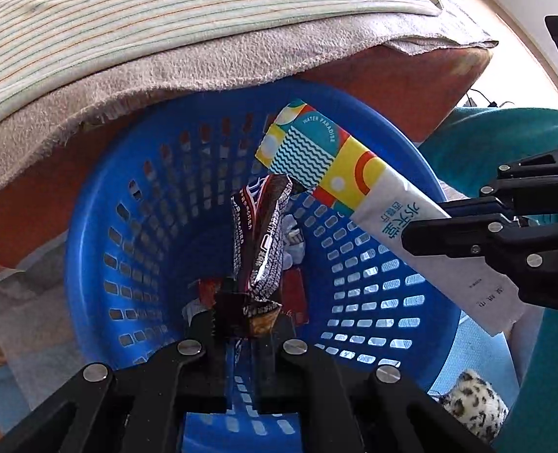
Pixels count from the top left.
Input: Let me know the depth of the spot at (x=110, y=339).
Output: around 13.6 cm
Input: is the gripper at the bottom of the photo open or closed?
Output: it's closed on a shiny dark wrapper.
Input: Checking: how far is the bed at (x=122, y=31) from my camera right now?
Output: around 10.9 cm
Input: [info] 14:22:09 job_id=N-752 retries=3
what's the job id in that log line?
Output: N-752
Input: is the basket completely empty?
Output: no, there are a few things lying in the bottom of it.
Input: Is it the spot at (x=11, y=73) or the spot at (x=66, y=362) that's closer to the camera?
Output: the spot at (x=11, y=73)
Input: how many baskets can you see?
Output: just one
